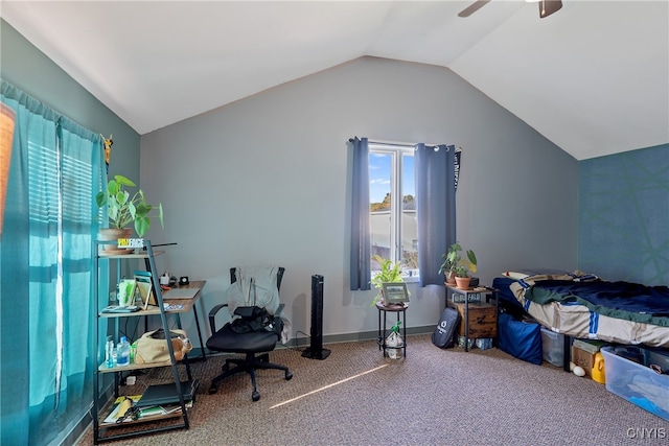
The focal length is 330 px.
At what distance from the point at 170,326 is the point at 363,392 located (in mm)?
1963

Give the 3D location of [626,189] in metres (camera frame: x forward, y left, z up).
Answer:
(4.15, -3.68, 0.42)

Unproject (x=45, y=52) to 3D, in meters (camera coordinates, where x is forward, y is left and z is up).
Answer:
(1.74, 1.53, 0.90)

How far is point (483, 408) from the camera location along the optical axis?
2.45 meters

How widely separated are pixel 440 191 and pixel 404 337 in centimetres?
172

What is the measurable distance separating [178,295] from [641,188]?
5.28m

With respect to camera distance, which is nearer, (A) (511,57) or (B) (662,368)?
(B) (662,368)

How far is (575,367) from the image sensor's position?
9.91 ft

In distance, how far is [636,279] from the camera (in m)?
4.05

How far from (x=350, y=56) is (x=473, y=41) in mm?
1284

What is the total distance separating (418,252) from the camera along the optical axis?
12.9ft

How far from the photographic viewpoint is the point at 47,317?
1762 mm

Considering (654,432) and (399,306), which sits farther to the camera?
(399,306)

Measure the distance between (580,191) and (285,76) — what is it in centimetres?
431

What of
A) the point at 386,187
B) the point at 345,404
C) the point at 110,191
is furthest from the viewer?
the point at 386,187

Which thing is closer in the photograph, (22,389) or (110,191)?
(22,389)

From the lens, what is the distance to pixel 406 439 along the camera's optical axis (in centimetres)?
211

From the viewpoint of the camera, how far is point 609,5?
2.55 metres

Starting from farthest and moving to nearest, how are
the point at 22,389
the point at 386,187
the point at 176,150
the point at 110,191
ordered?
the point at 386,187 → the point at 176,150 → the point at 110,191 → the point at 22,389

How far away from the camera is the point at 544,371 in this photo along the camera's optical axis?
307 cm

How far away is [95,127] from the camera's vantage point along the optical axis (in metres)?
2.31

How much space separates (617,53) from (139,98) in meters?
4.04

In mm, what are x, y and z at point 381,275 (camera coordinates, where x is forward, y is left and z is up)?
(3537, -499, -560)
